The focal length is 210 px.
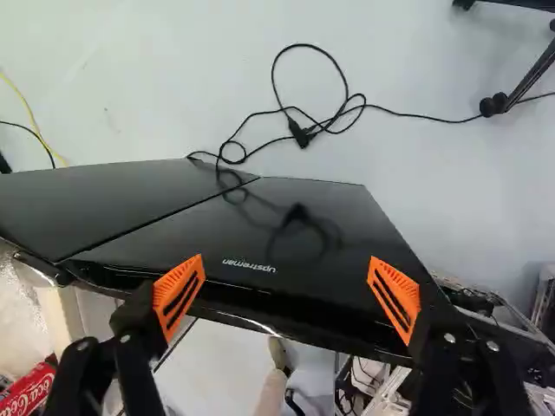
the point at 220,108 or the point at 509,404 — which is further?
the point at 220,108

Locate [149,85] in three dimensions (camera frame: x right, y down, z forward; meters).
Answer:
(-0.655, -0.638, 0.985)

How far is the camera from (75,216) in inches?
13.74

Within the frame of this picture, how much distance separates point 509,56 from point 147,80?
1476 millimetres

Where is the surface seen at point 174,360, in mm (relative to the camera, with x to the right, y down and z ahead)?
(-850, 1095, 1573)

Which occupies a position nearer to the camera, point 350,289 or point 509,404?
point 509,404

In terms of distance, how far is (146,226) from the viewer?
0.363 meters

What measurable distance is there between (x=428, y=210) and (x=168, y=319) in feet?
3.366

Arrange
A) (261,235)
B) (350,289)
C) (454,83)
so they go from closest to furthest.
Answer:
(350,289), (261,235), (454,83)

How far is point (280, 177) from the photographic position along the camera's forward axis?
3.214 feet

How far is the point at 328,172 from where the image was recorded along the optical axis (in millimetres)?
927

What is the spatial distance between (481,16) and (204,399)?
2.735 m

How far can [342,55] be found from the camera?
786mm

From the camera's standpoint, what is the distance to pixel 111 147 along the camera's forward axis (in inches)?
44.76

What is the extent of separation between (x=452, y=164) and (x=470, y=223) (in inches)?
10.54

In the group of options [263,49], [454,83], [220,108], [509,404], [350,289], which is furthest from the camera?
[220,108]

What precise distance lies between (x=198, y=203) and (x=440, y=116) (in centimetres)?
91.9

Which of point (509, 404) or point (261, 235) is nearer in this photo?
point (509, 404)

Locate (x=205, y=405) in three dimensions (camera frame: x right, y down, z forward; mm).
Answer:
(-662, 1545, 1675)

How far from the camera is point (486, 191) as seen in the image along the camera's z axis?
81.7cm

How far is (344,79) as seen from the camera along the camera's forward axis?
808 millimetres

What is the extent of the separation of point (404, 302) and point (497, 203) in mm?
1052

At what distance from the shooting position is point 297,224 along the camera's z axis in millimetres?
403
